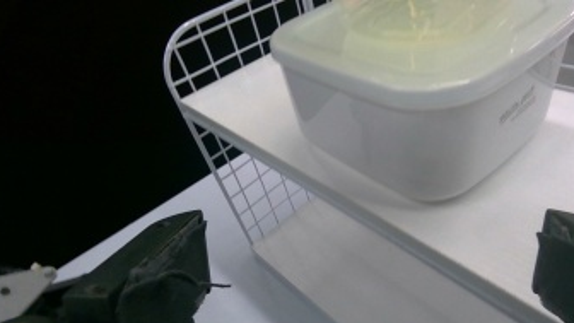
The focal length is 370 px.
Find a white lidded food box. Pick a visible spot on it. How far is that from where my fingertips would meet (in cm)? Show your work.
Where the fingertips would meet: at (368, 226), depth ≈ 11.2 cm
White lidded food box: at (422, 94), depth ≈ 13.0 cm
Forward = object depth - fingertip depth = 13.0 - 11.2 = 1.8 cm
Right of the fingertips ≈ 2.0 cm
Down from the fingertips ≈ -4.5 cm
Total distance = √(forward² + right² + down²) = √(1.8² + 2.0² + (-4.5)²) = 5.2 cm
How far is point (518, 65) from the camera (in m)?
0.139
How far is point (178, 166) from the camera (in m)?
1.143
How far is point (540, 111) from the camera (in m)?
0.179
